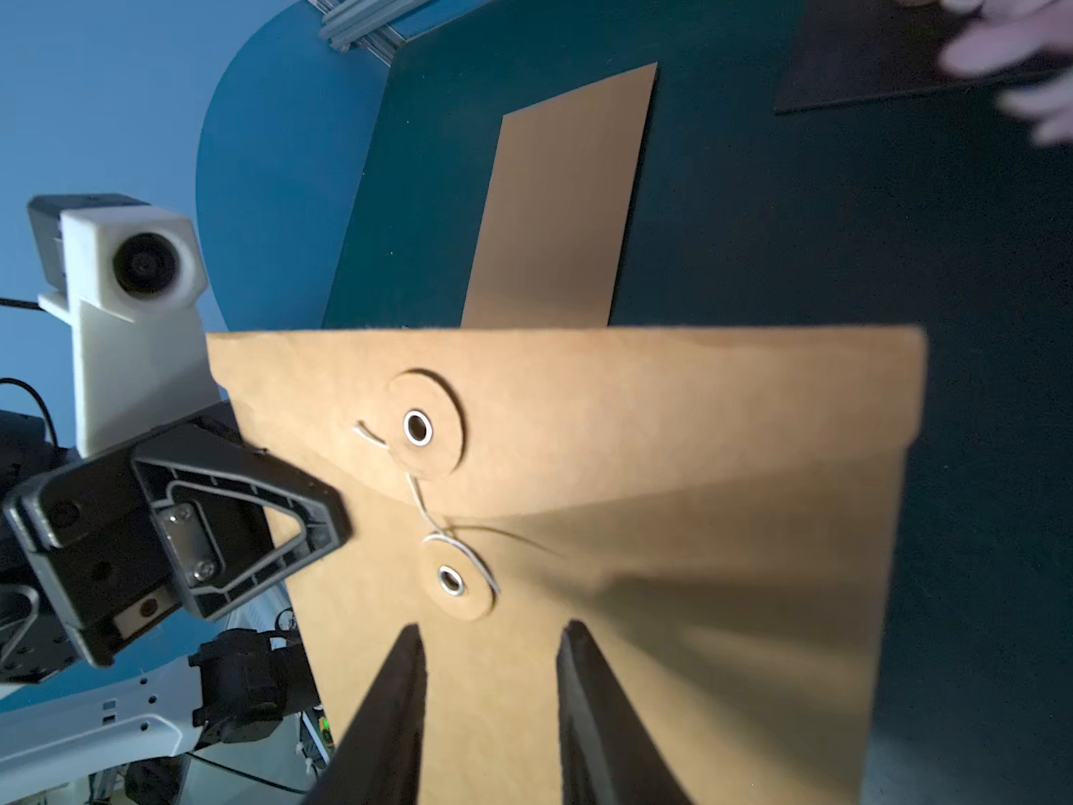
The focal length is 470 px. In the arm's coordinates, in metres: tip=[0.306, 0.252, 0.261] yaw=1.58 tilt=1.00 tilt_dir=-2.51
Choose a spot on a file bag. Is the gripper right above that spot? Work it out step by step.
File bag: at (647, 469)
Where the gripper would land: (544, 641)
Gap right in the image ≈ 0.035 m
Gap up in the image ≈ 0.033 m
Image right, in the arm's axes = (cos(yaw), sin(yaw)) = (cos(1.58), sin(1.58)) = (-0.009, 1.000)
Image up, in the arm's axes = (-sin(yaw), cos(yaw)) = (-1.000, -0.009)
Move = gap right · image right + gap up · image up = 0.035 · (-0.009, 1.000) + 0.033 · (-1.000, -0.009) = (-0.033, 0.035) m
New position = tip + move = (0.306, 0.252) + (-0.033, 0.035) = (0.273, 0.287) m
Length of the move = √((-0.033)² + 0.035²) = 0.048 m
Lined up (within 0.02 m)? 0.048 ≥ 0.02, so no
